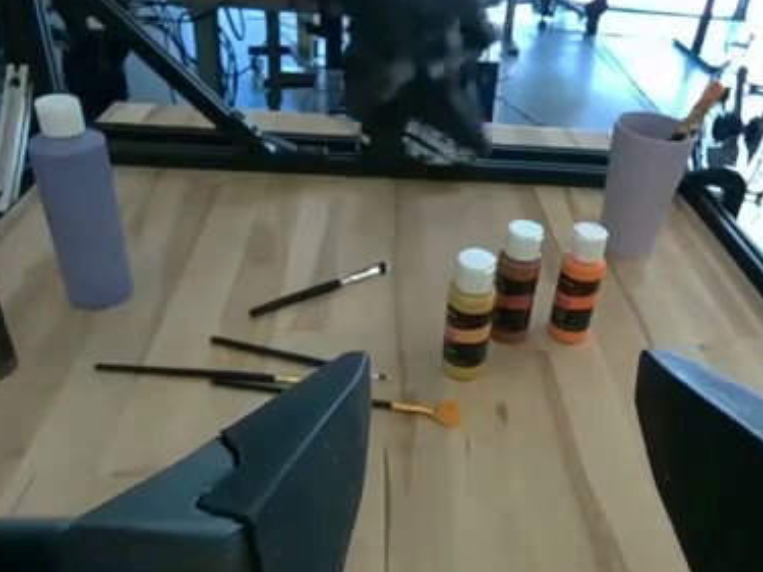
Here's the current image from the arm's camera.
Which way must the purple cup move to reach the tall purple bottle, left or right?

left

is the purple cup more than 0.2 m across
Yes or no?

no

